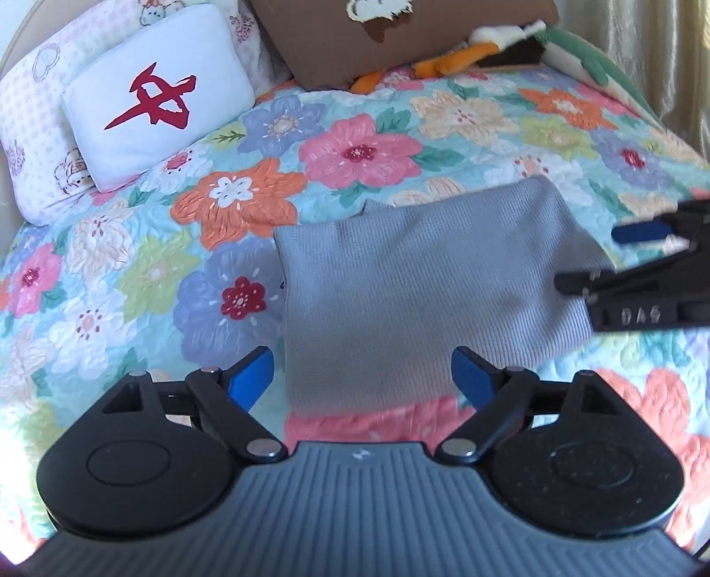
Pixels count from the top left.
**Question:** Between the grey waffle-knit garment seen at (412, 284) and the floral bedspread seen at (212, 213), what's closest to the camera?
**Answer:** grey waffle-knit garment

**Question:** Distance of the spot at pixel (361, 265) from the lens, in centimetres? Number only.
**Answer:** 26.8

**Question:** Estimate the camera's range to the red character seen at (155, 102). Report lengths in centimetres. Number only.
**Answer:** 41.1

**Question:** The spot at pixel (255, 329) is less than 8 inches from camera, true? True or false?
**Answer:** False

